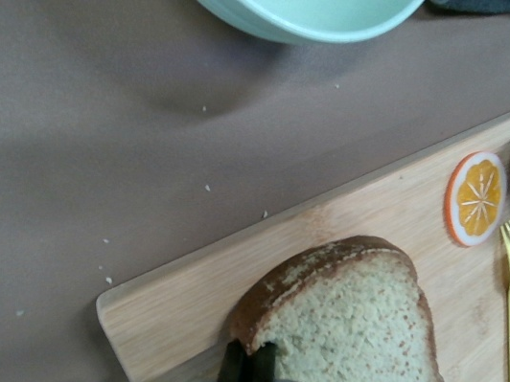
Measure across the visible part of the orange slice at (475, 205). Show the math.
Actual span ≈ 5.7 cm
Edges: (475, 153), (475, 245)
Span in pixels = 245 - 153 = 92 px
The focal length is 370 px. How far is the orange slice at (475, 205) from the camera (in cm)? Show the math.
Depth = focal length * actual span / span in pixels = 370 * 5.7 / 92 = 22.9 cm
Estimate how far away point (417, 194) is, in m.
0.20
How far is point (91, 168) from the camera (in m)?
0.14
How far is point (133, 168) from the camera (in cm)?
14.3
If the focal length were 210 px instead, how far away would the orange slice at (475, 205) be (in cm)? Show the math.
Depth = focal length * actual span / span in pixels = 210 * 5.7 / 92 = 13.0 cm
